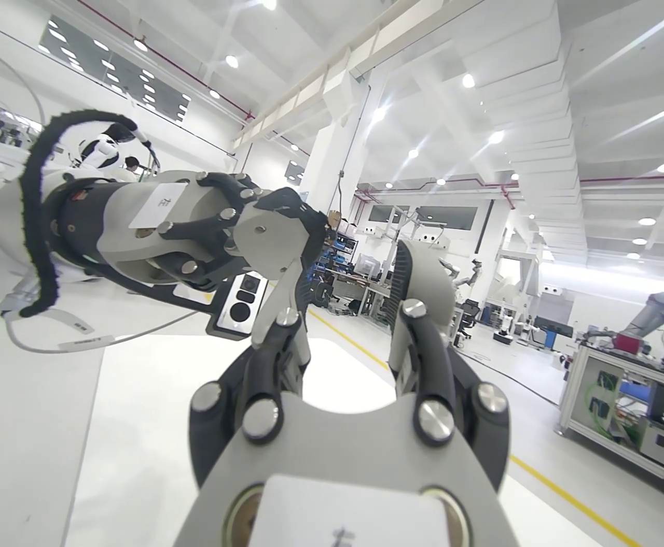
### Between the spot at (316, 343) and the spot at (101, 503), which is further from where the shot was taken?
The spot at (316, 343).

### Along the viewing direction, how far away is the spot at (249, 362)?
About 0.07 m.

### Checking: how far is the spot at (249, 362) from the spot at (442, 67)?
About 5.37 m.

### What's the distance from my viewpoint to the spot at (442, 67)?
About 4.00 m.

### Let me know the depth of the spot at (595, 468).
About 1.87 m.

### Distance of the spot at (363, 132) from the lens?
About 5.09 m.

